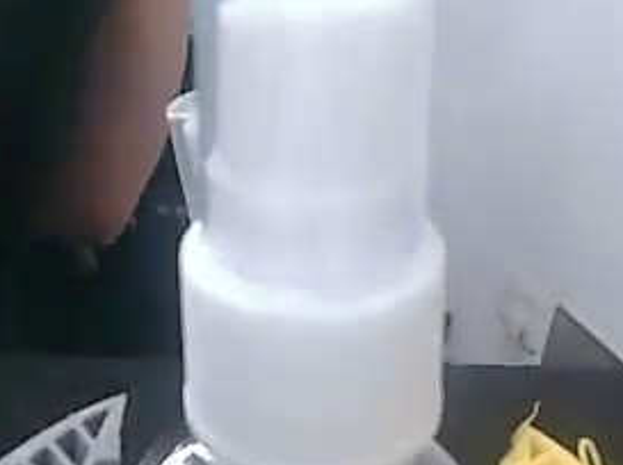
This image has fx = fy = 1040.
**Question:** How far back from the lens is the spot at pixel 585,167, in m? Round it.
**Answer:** 1.35 m

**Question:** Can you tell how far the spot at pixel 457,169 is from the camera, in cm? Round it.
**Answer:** 169 cm

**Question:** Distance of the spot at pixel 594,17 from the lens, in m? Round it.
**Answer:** 1.33 m

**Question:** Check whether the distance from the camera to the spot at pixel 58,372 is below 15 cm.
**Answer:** nope

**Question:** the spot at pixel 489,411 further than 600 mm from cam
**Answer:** nope

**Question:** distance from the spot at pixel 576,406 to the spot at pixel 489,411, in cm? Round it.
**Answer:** 4 cm

